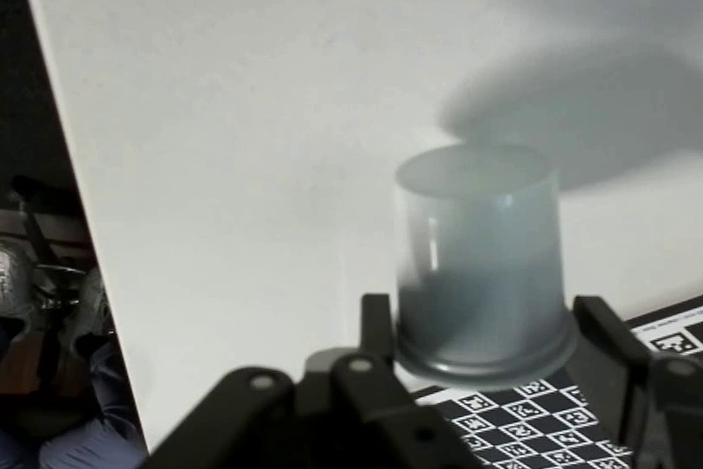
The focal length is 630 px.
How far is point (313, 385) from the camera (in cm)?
12.6
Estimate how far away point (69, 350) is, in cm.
190.0
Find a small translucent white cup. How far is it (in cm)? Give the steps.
Location: (488, 335)
Edge pixels: (486, 145), (486, 388)
Apparent span = 388 − 145 = 243 px
Real span ≈ 5.9 cm
Distance from the camera = focal length × real span / apparent span = 630 × 5.9 / 243 = 15.3 cm
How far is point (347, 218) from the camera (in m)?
0.202
